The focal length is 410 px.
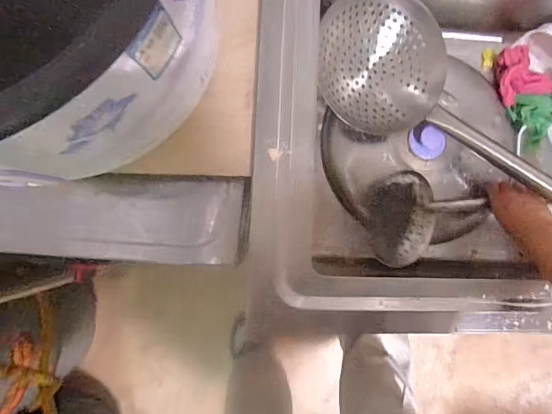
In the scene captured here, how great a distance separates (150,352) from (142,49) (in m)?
1.151

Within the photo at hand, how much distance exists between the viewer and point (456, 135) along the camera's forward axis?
1.982 ft

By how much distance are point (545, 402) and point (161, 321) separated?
1.188 meters

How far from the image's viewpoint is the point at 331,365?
123.4cm

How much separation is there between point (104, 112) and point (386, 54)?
465mm

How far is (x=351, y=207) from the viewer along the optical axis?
66.3 cm

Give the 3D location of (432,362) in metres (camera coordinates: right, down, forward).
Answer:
(0.494, 0.484, 1.279)

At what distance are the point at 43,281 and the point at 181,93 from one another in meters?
0.465

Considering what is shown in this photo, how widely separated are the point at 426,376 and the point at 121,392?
911mm

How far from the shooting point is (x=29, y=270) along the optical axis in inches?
27.36

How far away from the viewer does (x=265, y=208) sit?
1.659 feet

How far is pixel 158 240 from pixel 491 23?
0.648 m

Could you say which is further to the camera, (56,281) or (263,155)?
(56,281)

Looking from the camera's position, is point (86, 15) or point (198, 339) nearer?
point (86, 15)

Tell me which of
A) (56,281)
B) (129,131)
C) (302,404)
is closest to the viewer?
(129,131)

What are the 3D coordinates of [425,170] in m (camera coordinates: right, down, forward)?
(0.247, -0.061, 0.645)

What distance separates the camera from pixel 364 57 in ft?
2.057

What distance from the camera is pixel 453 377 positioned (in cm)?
126.8

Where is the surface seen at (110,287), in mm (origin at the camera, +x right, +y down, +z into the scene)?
(-468, 226, 1259)

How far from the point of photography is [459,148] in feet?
2.078

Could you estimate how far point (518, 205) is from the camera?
53.9 centimetres

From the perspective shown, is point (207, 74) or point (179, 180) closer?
point (207, 74)

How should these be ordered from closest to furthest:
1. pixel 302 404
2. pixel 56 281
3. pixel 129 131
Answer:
pixel 129 131 → pixel 56 281 → pixel 302 404
